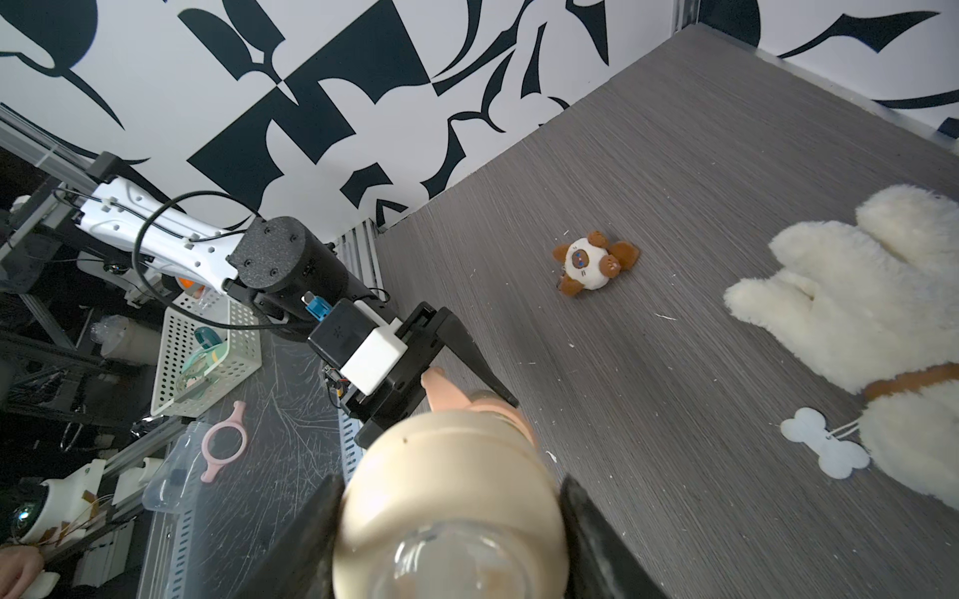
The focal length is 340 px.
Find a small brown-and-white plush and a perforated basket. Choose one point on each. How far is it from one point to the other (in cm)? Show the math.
Small brown-and-white plush: at (594, 260), depth ≈ 45.3 cm
Perforated basket: at (241, 360), depth ≈ 67.6 cm
Offset in the image plane ≈ 64.2 cm
Depth offset = 67.6 - 45.3 = 22.3 cm
Total distance = √(offset in the image plane² + depth offset²) = √(64.2² + 22.3²) = 68.0 cm
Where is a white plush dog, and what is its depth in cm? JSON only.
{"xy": [857, 306], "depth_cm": 26.9}
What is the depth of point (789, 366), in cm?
34.8
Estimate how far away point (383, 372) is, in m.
0.185
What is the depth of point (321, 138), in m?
0.622
